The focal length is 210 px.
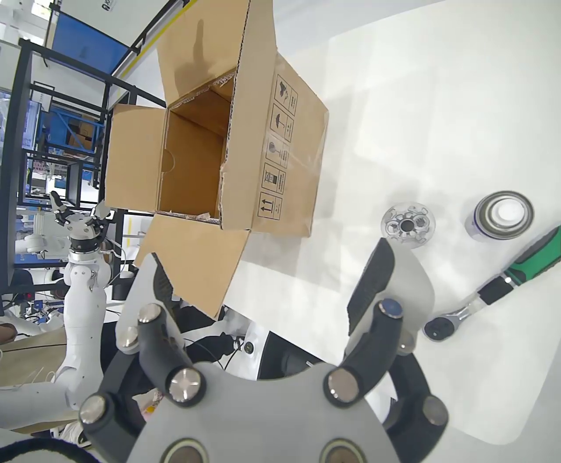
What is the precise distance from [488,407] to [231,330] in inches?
50.39

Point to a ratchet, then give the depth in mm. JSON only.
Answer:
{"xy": [495, 290], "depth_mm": 224}

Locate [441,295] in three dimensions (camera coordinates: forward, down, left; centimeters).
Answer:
(27.2, 8.4, -22.4)

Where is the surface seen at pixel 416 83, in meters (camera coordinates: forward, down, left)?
(0.292, -0.221, -0.214)

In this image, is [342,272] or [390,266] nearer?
[390,266]

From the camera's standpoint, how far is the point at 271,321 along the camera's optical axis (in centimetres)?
45.4

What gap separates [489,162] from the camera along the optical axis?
24.1 cm

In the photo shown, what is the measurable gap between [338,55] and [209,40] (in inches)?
9.05

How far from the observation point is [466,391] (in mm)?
247

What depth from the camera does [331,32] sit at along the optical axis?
102.9 cm

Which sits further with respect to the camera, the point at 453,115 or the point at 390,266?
the point at 453,115

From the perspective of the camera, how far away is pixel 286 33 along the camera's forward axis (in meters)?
1.226

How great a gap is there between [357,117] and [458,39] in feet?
0.549

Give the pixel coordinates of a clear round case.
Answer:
(407, 224)

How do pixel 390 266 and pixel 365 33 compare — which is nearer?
pixel 390 266

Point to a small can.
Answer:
[498,215]

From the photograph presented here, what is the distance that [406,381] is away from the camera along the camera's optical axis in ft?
0.249

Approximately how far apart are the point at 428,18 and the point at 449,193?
0.273 metres

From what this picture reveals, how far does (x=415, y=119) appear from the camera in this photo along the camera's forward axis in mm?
294

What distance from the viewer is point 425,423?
0.063 m
